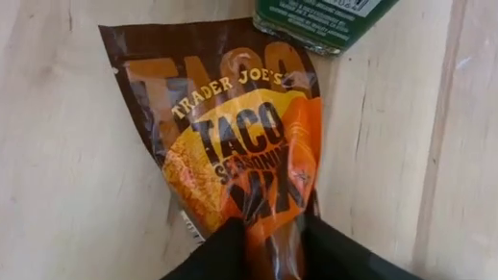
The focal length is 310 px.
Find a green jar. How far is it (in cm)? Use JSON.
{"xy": [322, 17], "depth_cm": 10.3}
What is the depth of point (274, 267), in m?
0.085
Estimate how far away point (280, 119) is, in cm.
10.7
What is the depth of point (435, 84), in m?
0.133
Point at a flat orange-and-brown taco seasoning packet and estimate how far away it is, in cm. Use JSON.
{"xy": [237, 144], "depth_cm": 10.4}
